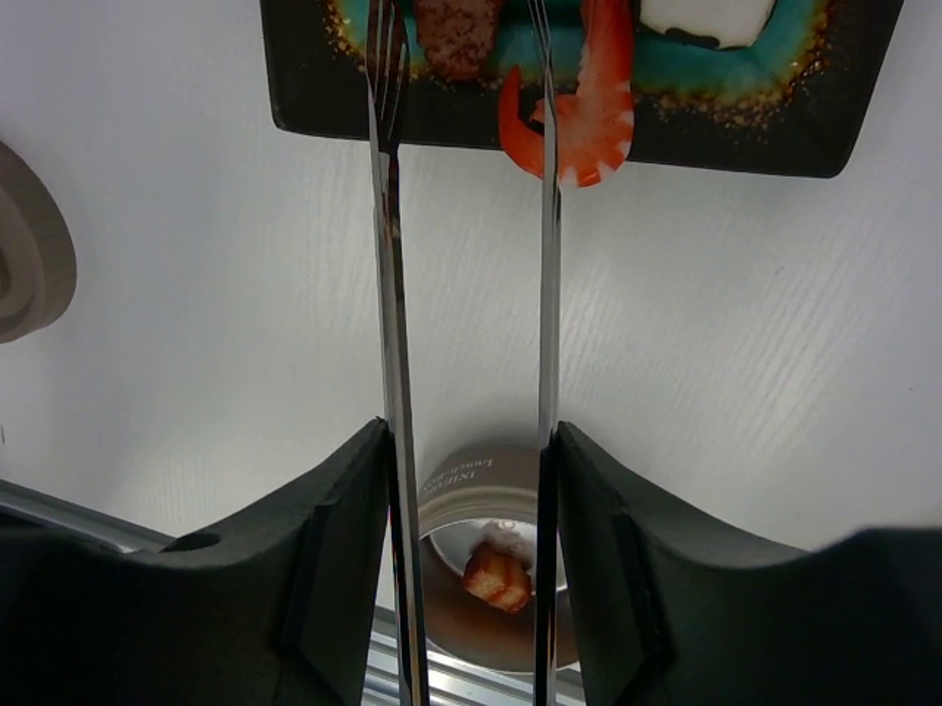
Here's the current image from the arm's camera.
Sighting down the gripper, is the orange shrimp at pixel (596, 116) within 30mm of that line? no
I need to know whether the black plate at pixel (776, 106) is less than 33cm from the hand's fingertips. yes
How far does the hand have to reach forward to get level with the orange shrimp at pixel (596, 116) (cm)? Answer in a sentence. The forward distance from the fingertips along the gripper's pointing direction to the orange shrimp at pixel (596, 116) is 10.5cm.
